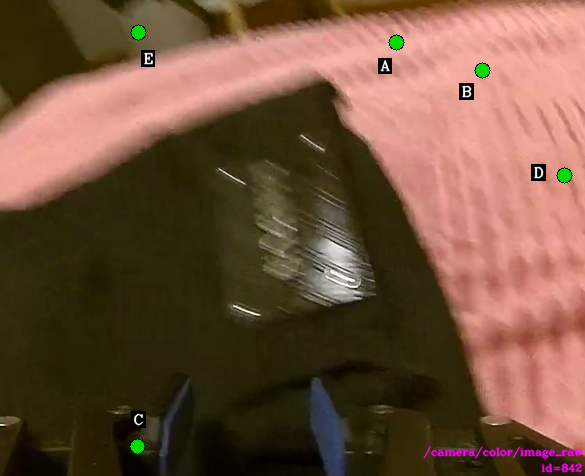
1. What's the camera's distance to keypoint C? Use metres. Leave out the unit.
0.087
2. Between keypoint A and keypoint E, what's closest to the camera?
keypoint A
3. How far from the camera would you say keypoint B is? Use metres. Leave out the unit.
0.345
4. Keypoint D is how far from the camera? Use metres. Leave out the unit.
0.251
